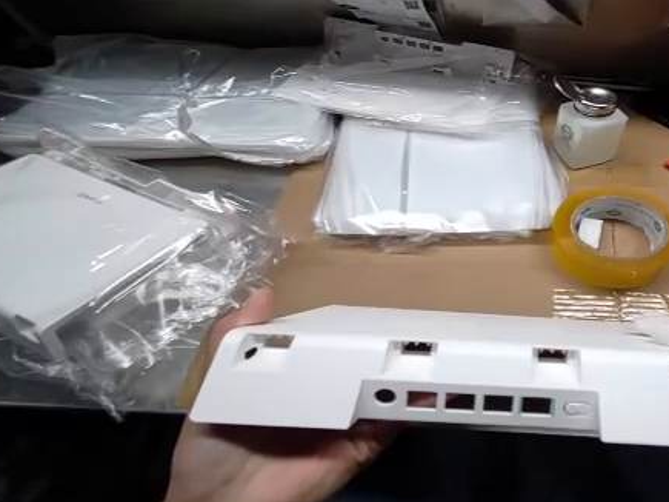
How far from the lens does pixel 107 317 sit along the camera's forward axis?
446mm

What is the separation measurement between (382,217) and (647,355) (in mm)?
284

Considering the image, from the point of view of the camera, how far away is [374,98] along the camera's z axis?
50.7 centimetres

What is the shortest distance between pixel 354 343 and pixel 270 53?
51.4 cm

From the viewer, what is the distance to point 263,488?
232 millimetres

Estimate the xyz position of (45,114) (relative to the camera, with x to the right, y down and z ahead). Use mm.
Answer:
(-264, -181, 582)

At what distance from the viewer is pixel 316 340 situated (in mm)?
237

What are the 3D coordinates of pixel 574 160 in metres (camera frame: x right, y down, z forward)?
(0.237, -0.121, 0.441)

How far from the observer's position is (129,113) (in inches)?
22.11

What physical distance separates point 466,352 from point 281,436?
9.1 cm

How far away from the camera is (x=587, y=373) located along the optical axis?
0.196 metres

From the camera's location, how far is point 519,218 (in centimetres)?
40.4

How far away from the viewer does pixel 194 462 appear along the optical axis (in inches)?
9.42

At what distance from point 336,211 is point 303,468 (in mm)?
280

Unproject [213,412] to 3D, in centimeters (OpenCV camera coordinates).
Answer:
(-4.2, 8.4, 23.1)

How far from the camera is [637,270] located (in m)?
0.352

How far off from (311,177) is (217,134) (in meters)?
0.100
